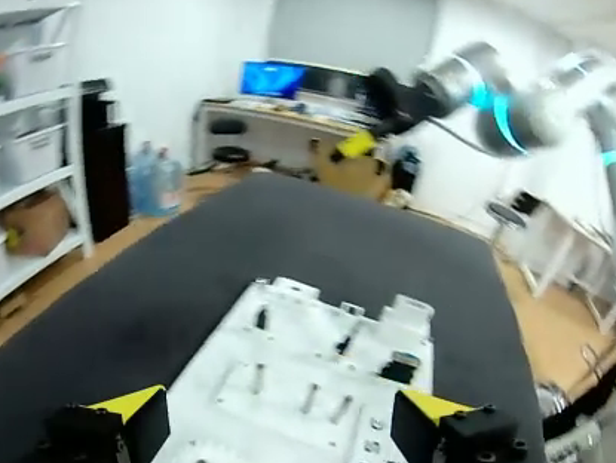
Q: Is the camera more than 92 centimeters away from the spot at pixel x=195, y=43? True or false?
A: true
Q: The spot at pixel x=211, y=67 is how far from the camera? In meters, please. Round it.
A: Maybe 2.48 meters.
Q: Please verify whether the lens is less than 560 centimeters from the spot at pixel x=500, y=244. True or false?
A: true
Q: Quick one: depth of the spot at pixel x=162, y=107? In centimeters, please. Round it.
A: The spot at pixel x=162, y=107 sits about 216 centimeters away.
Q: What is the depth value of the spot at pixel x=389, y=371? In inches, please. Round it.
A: I'd say 12 inches.
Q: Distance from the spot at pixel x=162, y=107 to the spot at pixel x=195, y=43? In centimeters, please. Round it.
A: Roughly 64 centimeters in a straight line.
